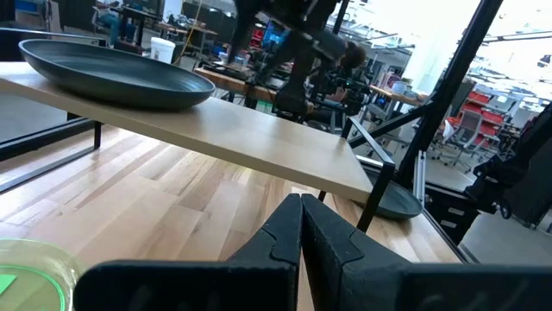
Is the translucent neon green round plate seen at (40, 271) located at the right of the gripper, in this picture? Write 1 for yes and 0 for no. 0
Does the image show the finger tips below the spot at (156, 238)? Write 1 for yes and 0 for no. 0.
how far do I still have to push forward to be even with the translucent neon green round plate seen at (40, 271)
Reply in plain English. 0.106 meters or so.
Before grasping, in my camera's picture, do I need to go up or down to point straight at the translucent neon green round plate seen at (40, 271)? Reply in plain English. Down, toward the translucent neon green round plate seen at (40, 271).
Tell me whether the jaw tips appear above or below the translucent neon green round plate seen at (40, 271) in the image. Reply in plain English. The jaw tips appear above the translucent neon green round plate seen at (40, 271) in the image.
